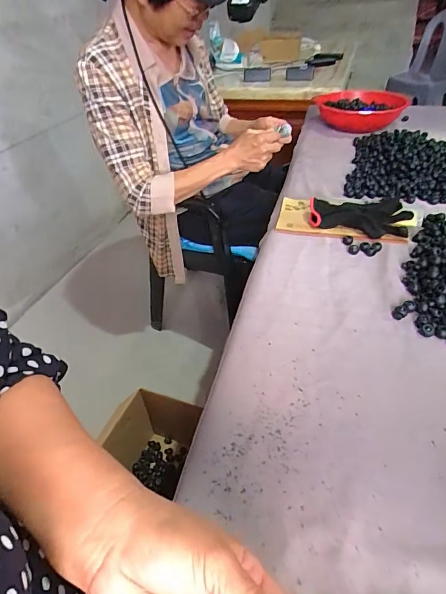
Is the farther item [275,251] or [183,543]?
[275,251]

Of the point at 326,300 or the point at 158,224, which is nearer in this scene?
the point at 326,300

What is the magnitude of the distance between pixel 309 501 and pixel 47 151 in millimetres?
1372

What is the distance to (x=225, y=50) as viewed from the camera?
2203 mm

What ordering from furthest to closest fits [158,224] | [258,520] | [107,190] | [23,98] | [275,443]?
1. [107,190]
2. [23,98]
3. [158,224]
4. [275,443]
5. [258,520]

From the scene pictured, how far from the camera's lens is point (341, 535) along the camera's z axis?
29.3 cm

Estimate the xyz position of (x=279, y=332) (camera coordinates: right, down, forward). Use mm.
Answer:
(70, 44, 463)

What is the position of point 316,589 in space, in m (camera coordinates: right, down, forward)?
(0.067, 0.210, 0.269)

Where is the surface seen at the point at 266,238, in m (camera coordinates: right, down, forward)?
(0.074, -0.100, 0.641)

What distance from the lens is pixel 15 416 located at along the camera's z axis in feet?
0.88

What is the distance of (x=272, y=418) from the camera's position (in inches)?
14.66

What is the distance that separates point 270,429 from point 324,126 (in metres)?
1.01

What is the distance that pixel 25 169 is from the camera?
4.107 feet

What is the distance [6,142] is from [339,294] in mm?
1162

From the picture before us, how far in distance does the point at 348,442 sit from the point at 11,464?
0.28 meters

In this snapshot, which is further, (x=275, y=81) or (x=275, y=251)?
(x=275, y=81)

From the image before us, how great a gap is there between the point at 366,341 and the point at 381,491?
0.575ft

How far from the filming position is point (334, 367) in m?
0.42

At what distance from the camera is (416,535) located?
291 mm

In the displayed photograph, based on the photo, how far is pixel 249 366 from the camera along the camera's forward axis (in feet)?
1.39

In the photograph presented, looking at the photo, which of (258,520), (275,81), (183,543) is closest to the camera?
(183,543)

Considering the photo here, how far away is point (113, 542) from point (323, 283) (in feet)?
1.35

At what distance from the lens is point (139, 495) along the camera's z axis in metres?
0.23
